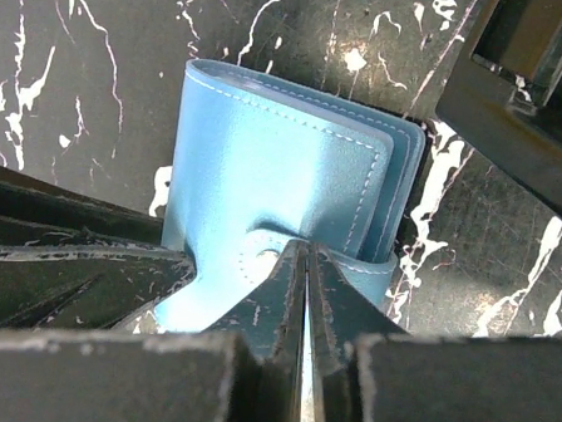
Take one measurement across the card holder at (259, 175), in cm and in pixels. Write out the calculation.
Actual size: about 7.9 cm
Edge pixels: (170, 192), (398, 223)
Apparent size = sqrt((398 - 170)^2 + (223 - 192)^2) = 230 px
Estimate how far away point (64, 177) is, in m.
0.22
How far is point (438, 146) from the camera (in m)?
0.15
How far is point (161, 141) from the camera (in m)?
0.19
